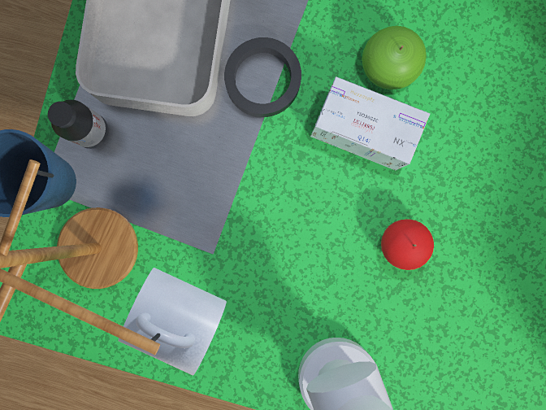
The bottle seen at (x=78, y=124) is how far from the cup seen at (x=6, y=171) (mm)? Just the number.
133

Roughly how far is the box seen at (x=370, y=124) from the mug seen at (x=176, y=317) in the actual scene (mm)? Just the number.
345

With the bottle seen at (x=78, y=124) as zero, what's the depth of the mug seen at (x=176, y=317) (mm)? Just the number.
-165

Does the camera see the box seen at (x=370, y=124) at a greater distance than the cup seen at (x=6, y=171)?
Yes.

